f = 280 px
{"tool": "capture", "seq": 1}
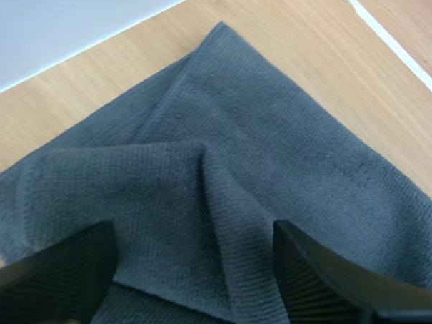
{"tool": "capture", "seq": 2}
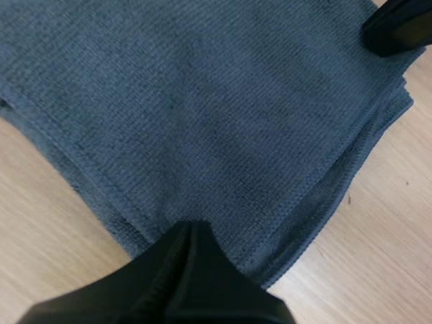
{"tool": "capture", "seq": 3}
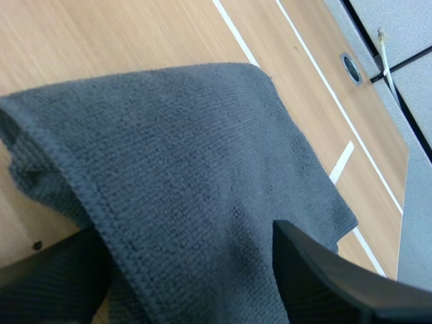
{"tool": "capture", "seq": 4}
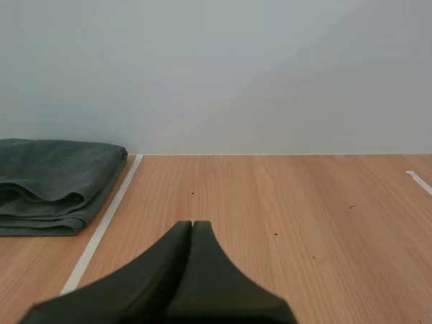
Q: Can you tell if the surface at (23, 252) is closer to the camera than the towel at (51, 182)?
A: Yes
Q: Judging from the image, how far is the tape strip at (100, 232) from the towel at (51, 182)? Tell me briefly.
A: Close to 9.8cm.
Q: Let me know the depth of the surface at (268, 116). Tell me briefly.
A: About 45.7cm.
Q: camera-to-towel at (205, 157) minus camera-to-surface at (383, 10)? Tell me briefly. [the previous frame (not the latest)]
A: Something like -43.1cm.
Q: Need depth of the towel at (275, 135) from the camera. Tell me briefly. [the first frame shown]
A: About 17.0cm.
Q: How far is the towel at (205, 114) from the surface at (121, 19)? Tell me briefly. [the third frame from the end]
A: Roughly 5.8cm.
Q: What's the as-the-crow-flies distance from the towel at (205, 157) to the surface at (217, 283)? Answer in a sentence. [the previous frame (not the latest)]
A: It's about 5.2cm.
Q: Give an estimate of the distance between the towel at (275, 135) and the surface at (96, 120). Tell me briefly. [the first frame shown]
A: 10.2cm
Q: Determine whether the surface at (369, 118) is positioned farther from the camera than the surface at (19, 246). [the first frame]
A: Yes
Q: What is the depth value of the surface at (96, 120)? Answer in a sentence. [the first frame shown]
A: It's about 14.8cm away.
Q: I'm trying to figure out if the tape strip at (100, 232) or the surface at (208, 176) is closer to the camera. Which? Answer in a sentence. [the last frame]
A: Pretty sure it's the tape strip at (100, 232).
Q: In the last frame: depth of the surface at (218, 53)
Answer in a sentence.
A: It's about 40.7cm away.
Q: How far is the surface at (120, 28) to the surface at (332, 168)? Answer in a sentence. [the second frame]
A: I get 12.3cm.
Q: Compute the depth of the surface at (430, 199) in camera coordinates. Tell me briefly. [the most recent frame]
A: Around 37.1cm.
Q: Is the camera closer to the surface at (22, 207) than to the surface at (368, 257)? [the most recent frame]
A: No
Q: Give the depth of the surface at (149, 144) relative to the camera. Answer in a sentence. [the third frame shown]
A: The depth is 10.4cm.
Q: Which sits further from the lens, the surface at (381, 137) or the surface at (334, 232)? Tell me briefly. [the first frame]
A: The surface at (381, 137).
